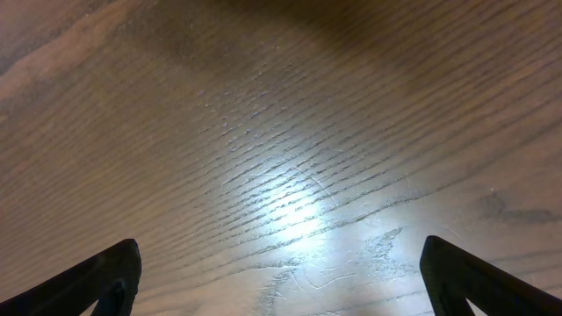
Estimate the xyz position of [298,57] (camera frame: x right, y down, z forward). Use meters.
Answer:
(0.010, -0.053, 0.151)

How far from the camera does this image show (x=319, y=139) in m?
0.17

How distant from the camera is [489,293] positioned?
64 millimetres

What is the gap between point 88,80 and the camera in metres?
0.17

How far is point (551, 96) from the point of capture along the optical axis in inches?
5.69

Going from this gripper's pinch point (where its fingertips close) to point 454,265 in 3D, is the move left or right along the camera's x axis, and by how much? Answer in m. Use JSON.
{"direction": "right", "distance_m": 0.048}

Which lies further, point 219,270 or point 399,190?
point 219,270

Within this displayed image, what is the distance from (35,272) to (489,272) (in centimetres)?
30.0

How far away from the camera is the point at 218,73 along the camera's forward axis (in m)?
0.16

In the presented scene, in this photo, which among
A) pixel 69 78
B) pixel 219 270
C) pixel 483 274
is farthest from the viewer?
pixel 219 270

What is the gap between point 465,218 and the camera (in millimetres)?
173

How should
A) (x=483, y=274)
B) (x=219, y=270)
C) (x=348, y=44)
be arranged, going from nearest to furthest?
(x=483, y=274) < (x=348, y=44) < (x=219, y=270)

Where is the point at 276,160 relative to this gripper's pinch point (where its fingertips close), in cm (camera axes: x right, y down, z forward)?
(-0.1, -3.3, 7.7)

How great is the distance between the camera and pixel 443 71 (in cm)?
14.6

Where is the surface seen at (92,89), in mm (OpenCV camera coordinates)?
(-111, -40, 168)

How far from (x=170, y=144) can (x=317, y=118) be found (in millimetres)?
91

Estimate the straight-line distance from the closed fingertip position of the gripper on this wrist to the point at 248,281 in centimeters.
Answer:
12.8

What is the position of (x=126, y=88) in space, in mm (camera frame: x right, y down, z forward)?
(-89, -40, 166)

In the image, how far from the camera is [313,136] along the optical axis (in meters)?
0.17

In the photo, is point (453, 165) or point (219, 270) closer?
point (453, 165)

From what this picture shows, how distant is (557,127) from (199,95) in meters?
0.19

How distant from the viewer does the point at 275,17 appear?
0.14m

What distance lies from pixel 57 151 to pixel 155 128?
2.88 inches

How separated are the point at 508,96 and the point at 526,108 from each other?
0.039 ft

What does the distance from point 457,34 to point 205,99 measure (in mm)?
136

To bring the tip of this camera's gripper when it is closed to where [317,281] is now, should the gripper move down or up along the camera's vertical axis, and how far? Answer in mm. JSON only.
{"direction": "down", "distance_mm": 53}

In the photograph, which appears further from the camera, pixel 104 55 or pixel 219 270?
pixel 219 270
